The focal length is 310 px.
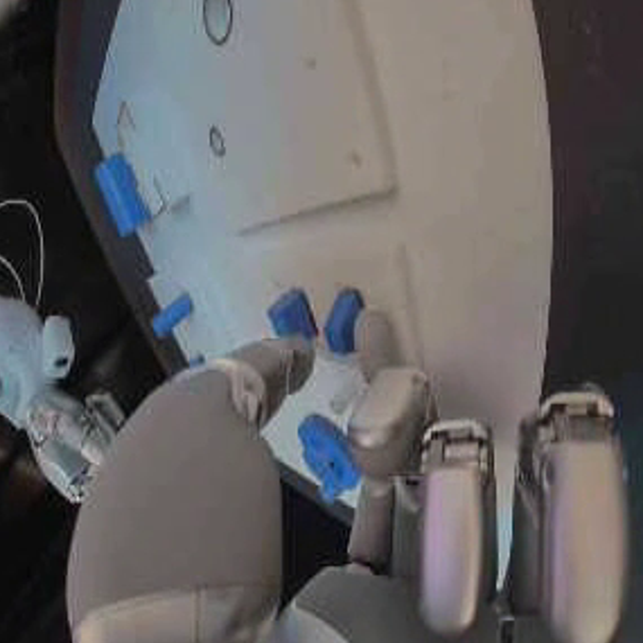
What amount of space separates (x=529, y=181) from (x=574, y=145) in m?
0.016

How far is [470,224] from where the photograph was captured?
0.095m

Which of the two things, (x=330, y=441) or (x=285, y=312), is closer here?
(x=285, y=312)

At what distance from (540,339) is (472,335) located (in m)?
0.026

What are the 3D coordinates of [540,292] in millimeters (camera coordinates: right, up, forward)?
(71, 11, 86)

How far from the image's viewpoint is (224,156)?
15.2 cm

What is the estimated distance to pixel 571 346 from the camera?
85 millimetres

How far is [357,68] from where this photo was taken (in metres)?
0.091

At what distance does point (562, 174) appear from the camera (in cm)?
7.0

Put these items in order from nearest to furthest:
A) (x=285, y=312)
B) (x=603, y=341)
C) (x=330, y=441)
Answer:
(x=603, y=341) → (x=285, y=312) → (x=330, y=441)

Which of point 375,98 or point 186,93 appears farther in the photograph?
point 186,93

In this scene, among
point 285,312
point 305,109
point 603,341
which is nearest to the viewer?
point 603,341

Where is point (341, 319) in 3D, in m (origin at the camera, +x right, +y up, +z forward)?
(0.008, 0.001, 0.126)

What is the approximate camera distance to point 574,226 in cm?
7.3

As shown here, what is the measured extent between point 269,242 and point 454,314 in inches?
3.98

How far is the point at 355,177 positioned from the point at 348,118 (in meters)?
0.017

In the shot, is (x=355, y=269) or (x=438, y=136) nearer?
(x=438, y=136)

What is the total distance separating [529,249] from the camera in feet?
0.276

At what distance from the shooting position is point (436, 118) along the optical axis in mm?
87

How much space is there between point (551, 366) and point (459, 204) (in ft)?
0.188

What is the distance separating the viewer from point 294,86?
0.354ft

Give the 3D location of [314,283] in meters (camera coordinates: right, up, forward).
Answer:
(-0.003, 0.015, 0.151)

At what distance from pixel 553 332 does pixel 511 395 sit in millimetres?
30
